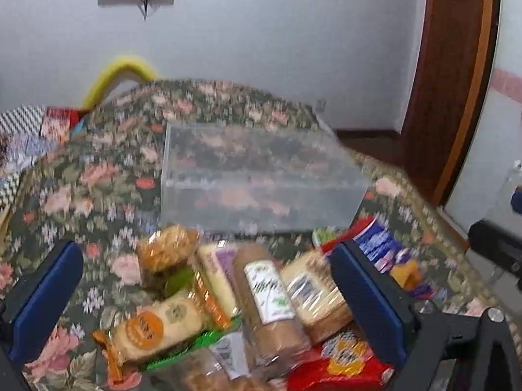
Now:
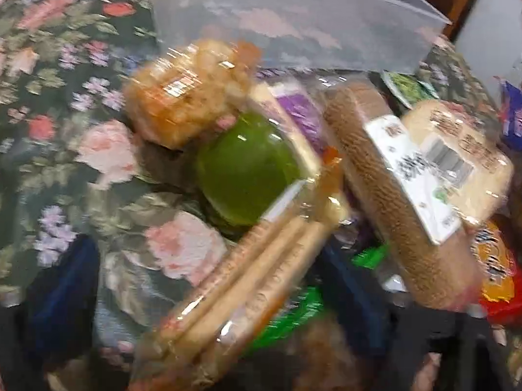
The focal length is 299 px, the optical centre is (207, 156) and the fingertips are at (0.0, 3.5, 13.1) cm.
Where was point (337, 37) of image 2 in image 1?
[288, 206]
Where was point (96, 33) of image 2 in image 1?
[129, 199]
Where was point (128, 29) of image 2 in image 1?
[149, 198]
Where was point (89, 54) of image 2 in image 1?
[124, 214]
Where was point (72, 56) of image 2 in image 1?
[114, 212]
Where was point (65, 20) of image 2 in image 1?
[111, 184]
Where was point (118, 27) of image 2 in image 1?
[143, 196]
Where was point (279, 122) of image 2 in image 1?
[210, 266]
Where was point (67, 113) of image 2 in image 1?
[108, 245]
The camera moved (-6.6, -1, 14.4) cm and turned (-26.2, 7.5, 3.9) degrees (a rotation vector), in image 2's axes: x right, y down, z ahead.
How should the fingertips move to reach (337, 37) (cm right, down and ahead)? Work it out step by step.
In image 1: (288, 206)
Lens distortion: too large to triangulate
Depth ≈ 18.7 cm
Right of the camera ≈ 9.3 cm
Down from the camera ≈ -8.5 cm
Offset = (right, down, depth) - fingertips = (9.3, -8.5, 18.7) - (0.0, 3.5, 13.1) = (9.3, -12.0, 5.6) cm
Between the fingers? no
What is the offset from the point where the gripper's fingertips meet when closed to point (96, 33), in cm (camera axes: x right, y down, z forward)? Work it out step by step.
In image 1: (129, 199)
Lens distortion: too large to triangulate
Depth ≈ 20.6 cm
Right of the camera ≈ -8.6 cm
Down from the camera ≈ -9.5 cm
Offset = (right, down, depth) - fingertips = (-8.6, -9.5, 20.6) - (0.0, 3.5, 13.1) = (-8.6, -13.0, 7.5) cm
Between the fingers? no
